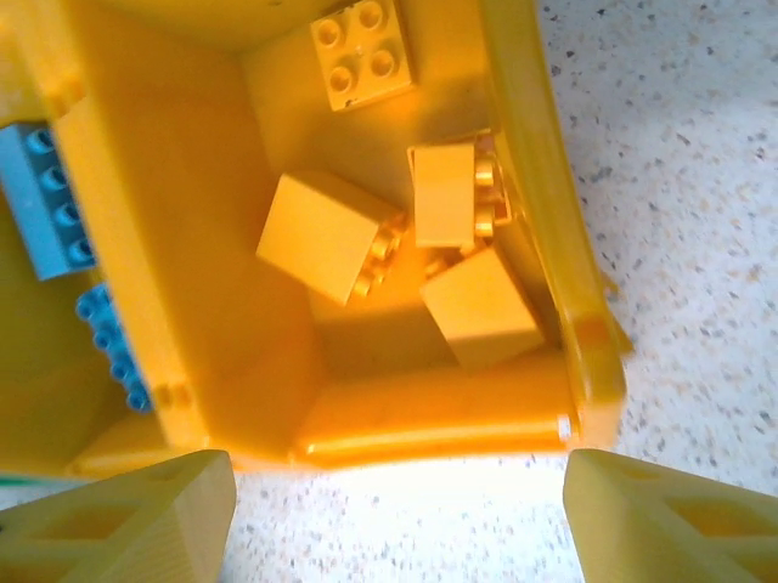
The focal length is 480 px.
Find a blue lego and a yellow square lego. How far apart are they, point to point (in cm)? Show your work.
Blue lego: at (95, 310), depth ≈ 21.8 cm
Yellow square lego: at (331, 233), depth ≈ 16.0 cm
Difference in the image plane ≈ 11.9 cm
Depth difference = 21.8 - 16.0 = 5.8 cm
Distance = √(difference in the image plane² + depth difference²) = √(11.9² + 5.8²) = 13.2 cm
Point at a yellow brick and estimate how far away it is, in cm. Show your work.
Pixel: (358, 41)
Edges: (320, 63), (404, 41)
Apparent size = √((404 - 320)² + (63 - 41)²) = 87 px
Real size ≈ 3.1 cm
Depth = focal length · real size / apparent size = 480 · 3.1 / 87 = 17.1 cm
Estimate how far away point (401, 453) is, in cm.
17.0
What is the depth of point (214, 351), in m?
0.15
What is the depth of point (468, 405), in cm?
16.1
